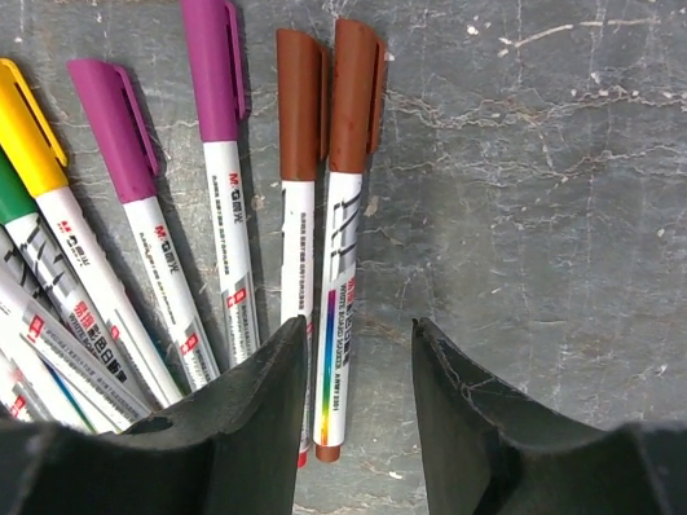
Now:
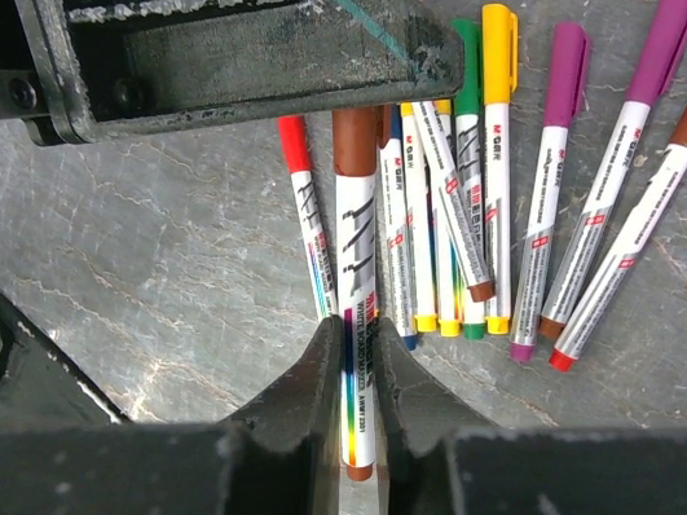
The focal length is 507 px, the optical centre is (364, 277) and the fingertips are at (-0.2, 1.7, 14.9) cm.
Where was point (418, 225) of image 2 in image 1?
[34, 378]
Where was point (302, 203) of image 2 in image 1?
out of view
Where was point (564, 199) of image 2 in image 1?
[197, 276]
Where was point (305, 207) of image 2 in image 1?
out of view
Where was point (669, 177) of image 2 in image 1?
[299, 222]
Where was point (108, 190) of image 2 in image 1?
out of view
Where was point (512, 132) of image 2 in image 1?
[95, 215]
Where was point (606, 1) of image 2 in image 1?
[123, 11]
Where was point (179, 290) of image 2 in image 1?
out of view
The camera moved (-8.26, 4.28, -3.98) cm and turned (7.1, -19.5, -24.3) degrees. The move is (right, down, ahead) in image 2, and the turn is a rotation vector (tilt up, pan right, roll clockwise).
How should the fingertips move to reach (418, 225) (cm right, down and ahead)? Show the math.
Match in image 1: (34, 378)
Lens distortion: small
Without the rotation = (34, 378) rotated by (-7.1, 19.5, 24.3) degrees = (213, 330)
Shift in x = 213 - 418 = -205 px
Pixels from centre = 213 - 364 = -151 px
Depth = (focal length * move right - pixels from centre * move ahead) / shift = (507 * (-8.26) - (-151) * (-3.98)) / (-205) = (-4187.82 - 600.98) / (-205) = -4788.8 / (-205) = 23.4 cm
Right of the camera = (x - centre x) * depth / focal length = (418 - 364) * 23.4 / 507 = 2.5 cm
Down from the camera = (y - centre y) * depth / focal length = (225 - 277) * 23.4 / 507 = -2.4 cm
Offset = (right, down, depth) - fingertips = (2.5, -2.4, 23.4) - (-0.2, 1.7, 14.9) = (2.7, -4.1, 8.5) cm
Between the fingers? no
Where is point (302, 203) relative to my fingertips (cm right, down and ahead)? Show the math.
Match in image 1: out of view, so can't triangulate
Estimated depth ≈ 25.2 cm
Right of the camera = (x - centre x) * depth / focal length = (302 - 364) * 25.2 / 507 = -3.1 cm
Down from the camera = (y - centre y) * depth / focal length = (203 - 277) * 25.2 / 507 = -3.7 cm
Offset = (right, down, depth) - fingertips = (-3.1, -3.7, 25.2) - (-0.2, 1.7, 14.9) = (-2.9, -5.4, 10.3) cm
Between the fingers? no
